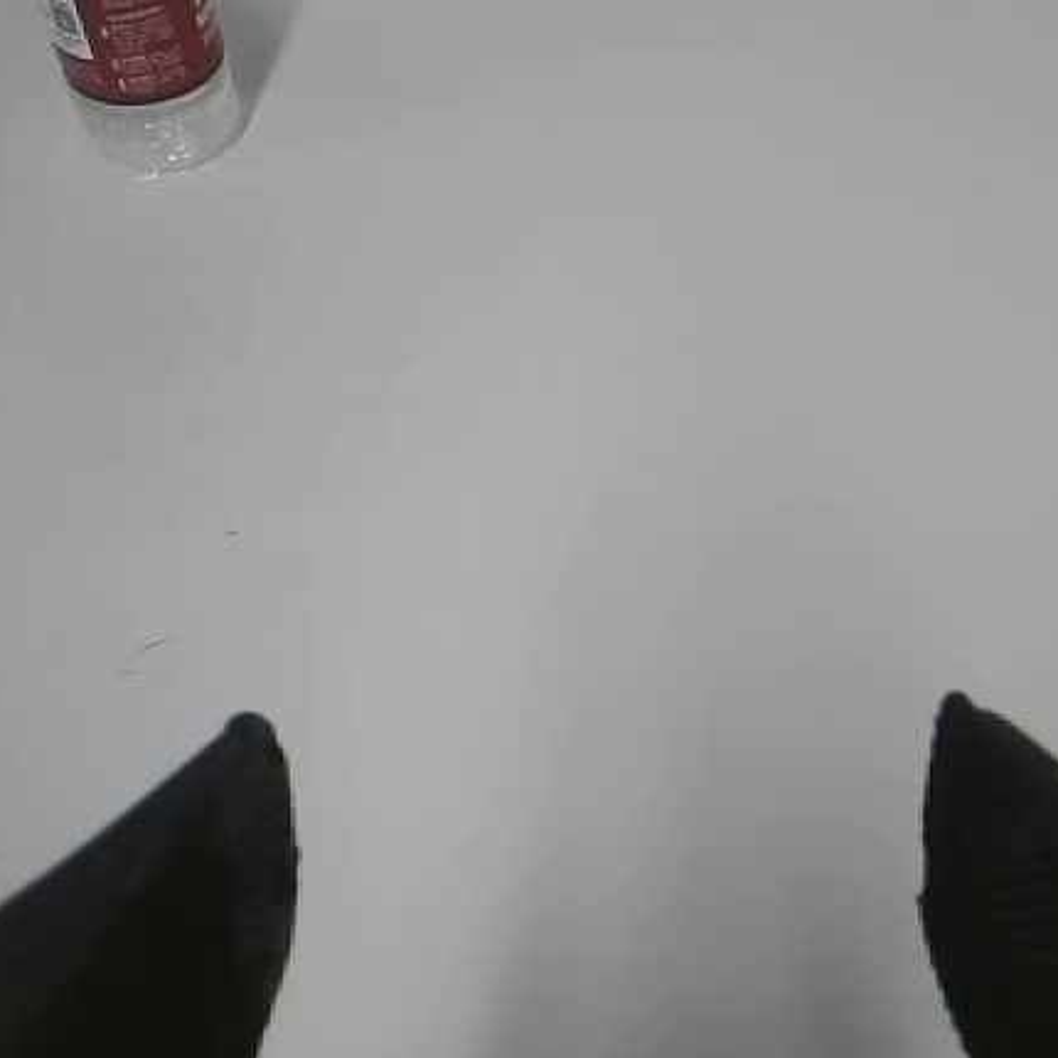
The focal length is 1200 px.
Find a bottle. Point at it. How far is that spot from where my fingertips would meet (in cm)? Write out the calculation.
Where the fingertips would meet: pixel (611, 799), depth: about 12.1 cm
Bottle: pixel (143, 62), depth: about 46.9 cm
Forward = object depth - fingertip depth = 46.9 - 12.1 = 34.8 cm
Right of the fingertips: about -18.3 cm
Down from the fingertips: about -21.2 cm
Total distance = sqrt(forward^2 + right^2 + down^2) = sqrt(34.8^2 + (-18.3)^2 + (-21.2)^2) = 44.7 cm
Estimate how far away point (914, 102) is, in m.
0.564
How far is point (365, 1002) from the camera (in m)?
0.324
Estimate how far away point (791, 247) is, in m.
0.502
